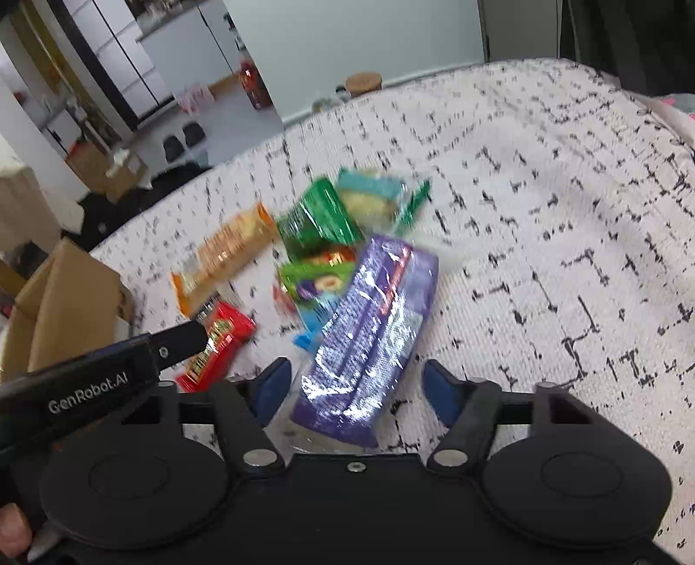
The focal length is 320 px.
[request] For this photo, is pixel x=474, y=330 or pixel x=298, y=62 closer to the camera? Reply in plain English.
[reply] Pixel x=474, y=330 is in front.
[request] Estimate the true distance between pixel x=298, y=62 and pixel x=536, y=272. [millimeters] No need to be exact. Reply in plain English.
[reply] Around 1222 millimeters.
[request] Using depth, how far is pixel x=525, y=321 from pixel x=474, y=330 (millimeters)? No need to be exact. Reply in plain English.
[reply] That's roughly 29 millimeters.
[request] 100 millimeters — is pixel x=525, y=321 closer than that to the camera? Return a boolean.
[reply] false
